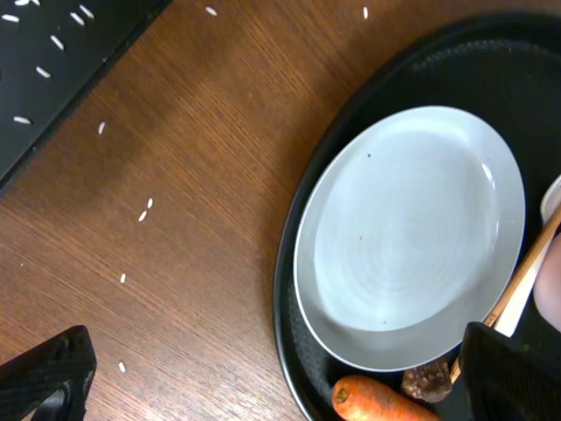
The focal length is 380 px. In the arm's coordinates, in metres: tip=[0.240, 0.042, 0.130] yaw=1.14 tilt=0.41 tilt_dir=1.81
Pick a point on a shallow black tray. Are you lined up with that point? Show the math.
Shallow black tray: pixel (11, 129)
Spot straight below the gripper: (202, 219)
Error right in the image ≈ -0.093 m
Error up in the image ≈ 0.053 m
Image right, in the arm's axes = (cos(yaw), sin(yaw)) = (cos(1.14), sin(1.14)) = (0.418, 0.909)
Image up, in the arm's axes = (-sin(yaw), cos(yaw)) = (-0.909, 0.418)
Move = error right × image right + error up × image up = -0.093 × (0.418, 0.909) + 0.053 × (-0.909, 0.418) = (-0.087, -0.062) m
Target = tip + move = (0.240, 0.042) + (-0.087, -0.062) = (0.153, -0.020) m
Length of the move = √((-0.087)² + (-0.062)²) = 0.107 m
Lined up (within 0.02 m)? 0.107 ≥ 0.02, so no
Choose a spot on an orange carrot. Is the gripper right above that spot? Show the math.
Orange carrot: pixel (374, 401)
Spot straight below the gripper: (202, 219)
Error right in the image ≈ 0.112 m
Error up in the image ≈ -0.133 m
Image right, in the arm's axes = (cos(yaw), sin(yaw)) = (cos(1.14), sin(1.14)) = (0.418, 0.909)
Image up, in the arm's axes = (-sin(yaw), cos(yaw)) = (-0.909, 0.418)
Move = error right × image right + error up × image up = 0.112 × (0.418, 0.909) + (-0.133) × (-0.909, 0.418) = (0.168, 0.046) m
Target = tip + move = (0.240, 0.042) + (0.168, 0.046) = (0.408, 0.088) m
Length of the move = √(0.168² + 0.046²) = 0.174 m
Lined up (within 0.02 m)? 0.174 ≥ 0.02, so no
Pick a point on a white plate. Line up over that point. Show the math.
White plate: pixel (408, 234)
Spot straight below the gripper: (202, 219)
Error right in the image ≈ 0.147 m
Error up in the image ≈ -0.020 m
Image right, in the arm's axes = (cos(yaw), sin(yaw)) = (cos(1.14), sin(1.14)) = (0.418, 0.909)
Image up, in the arm's axes = (-sin(yaw), cos(yaw)) = (-0.909, 0.418)
Move = error right × image right + error up × image up = 0.147 × (0.418, 0.909) + (-0.020) × (-0.909, 0.418) = (0.080, 0.125) m
Target = tip + move = (0.240, 0.042) + (0.080, 0.125) = (0.320, 0.167) m
Length of the move = √(0.080² + 0.125²) = 0.148 m
Already lined up (within 0.02 m)? 0.148 ≥ 0.02, so no
